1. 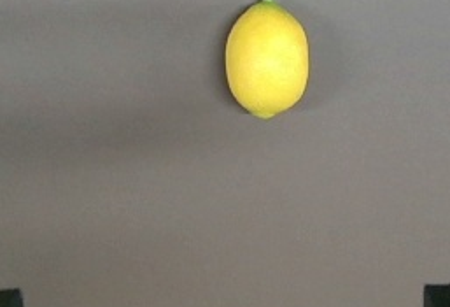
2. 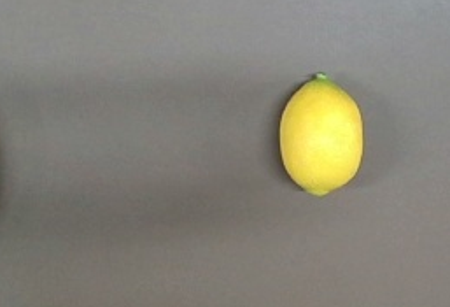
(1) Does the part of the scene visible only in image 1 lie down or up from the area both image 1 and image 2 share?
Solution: down
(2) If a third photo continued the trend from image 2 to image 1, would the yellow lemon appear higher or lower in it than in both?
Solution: higher
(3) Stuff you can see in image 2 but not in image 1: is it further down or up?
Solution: up
